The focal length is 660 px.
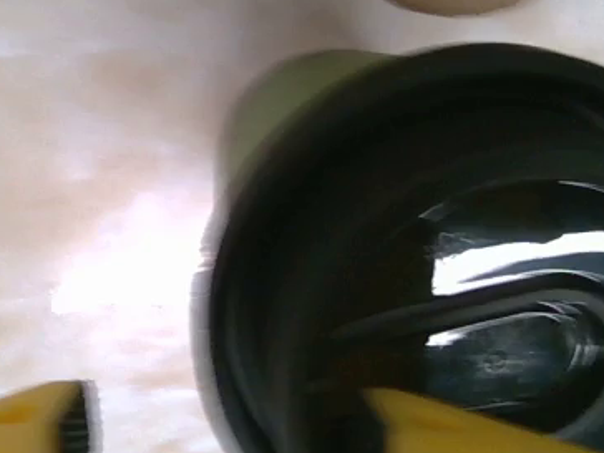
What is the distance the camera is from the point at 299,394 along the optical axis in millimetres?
90

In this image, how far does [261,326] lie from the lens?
0.094 meters

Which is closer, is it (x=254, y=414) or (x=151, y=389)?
(x=254, y=414)

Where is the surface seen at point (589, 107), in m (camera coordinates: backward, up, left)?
(-0.100, 0.018, -0.042)

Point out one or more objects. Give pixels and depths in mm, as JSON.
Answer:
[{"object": "black lid", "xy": [480, 306], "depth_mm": 95}]

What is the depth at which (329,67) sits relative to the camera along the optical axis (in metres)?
0.195

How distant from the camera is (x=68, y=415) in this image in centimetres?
8.7

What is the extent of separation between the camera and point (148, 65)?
7.37 inches

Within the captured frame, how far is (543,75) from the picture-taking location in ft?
0.319

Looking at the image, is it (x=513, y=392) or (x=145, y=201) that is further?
(x=145, y=201)

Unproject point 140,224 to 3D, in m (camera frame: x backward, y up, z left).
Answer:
(-0.206, 0.000, 0.052)

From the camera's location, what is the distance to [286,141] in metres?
0.094

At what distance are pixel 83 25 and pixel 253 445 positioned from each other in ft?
0.435

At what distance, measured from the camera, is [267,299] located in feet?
0.307

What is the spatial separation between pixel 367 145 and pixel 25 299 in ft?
0.509

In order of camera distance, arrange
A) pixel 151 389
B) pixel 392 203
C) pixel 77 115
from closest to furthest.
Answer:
1. pixel 392 203
2. pixel 77 115
3. pixel 151 389

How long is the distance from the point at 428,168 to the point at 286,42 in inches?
4.69

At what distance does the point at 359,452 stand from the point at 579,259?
43mm
